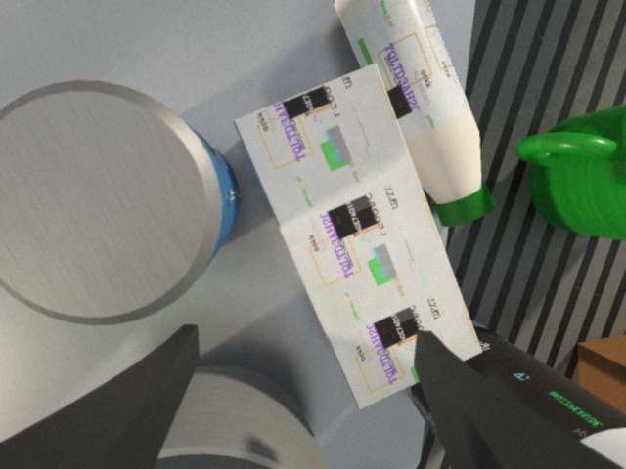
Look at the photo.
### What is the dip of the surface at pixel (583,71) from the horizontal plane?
0°

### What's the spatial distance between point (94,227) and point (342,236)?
9.9 centimetres

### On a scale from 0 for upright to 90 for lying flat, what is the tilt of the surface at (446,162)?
61°

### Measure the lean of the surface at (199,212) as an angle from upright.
90°

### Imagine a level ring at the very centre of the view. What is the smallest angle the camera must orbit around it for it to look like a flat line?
80°

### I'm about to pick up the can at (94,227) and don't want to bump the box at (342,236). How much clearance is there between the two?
1.1 centimetres

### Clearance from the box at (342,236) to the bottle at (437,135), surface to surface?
0.7 centimetres

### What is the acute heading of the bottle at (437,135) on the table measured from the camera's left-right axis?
64°

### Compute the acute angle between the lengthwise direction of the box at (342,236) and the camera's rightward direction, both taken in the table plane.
67°

